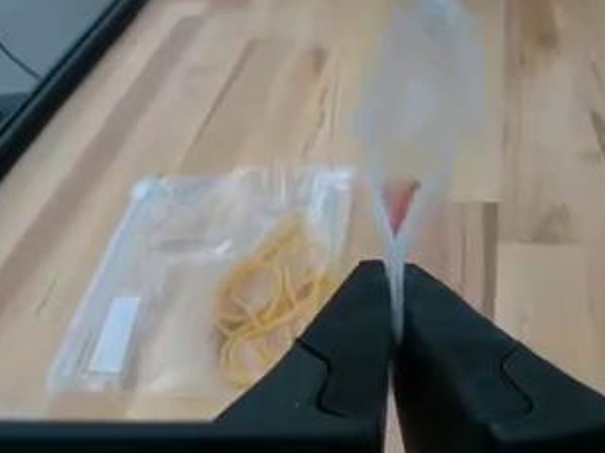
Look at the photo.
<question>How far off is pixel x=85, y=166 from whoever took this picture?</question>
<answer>about 480 millimetres</answer>
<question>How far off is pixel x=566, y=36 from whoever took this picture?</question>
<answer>about 479 millimetres</answer>
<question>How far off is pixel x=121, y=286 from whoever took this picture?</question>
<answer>about 386 millimetres</answer>
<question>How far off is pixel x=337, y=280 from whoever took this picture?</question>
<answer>about 358 millimetres</answer>
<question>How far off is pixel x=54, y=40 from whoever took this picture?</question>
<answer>about 2400 millimetres</answer>
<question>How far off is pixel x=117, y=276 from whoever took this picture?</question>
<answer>about 394 millimetres</answer>
